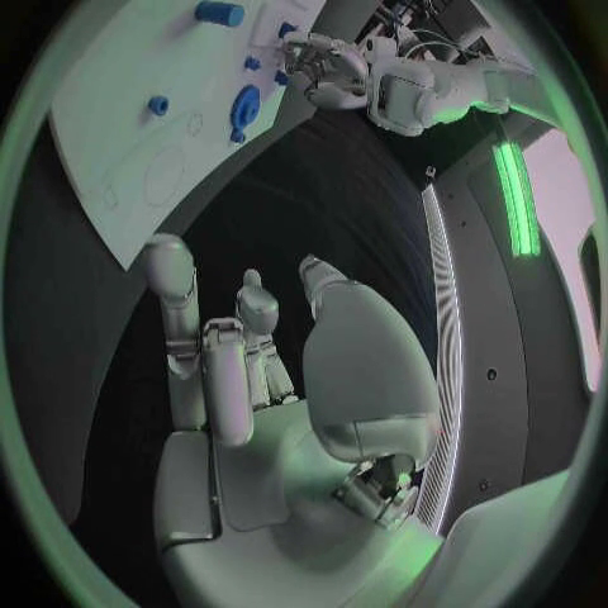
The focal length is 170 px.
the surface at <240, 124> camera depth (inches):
8.0
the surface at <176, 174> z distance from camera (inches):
6.4
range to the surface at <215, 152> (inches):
8.4
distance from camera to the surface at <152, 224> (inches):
6.5
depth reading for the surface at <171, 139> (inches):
4.8
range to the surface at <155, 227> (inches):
6.9
